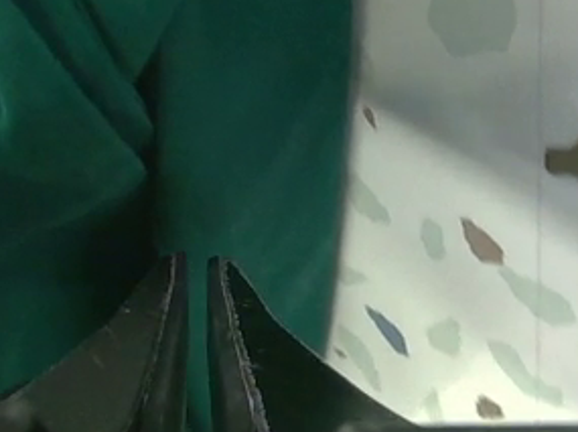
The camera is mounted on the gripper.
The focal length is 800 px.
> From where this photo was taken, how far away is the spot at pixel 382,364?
231 mm
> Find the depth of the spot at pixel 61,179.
121 mm
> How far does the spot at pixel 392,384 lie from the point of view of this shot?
231 mm
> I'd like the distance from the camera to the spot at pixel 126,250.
148 mm
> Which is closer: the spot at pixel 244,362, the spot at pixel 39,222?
The spot at pixel 244,362
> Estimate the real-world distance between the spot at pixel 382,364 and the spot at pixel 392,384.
6 mm
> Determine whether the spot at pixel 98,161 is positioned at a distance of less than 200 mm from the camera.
Yes
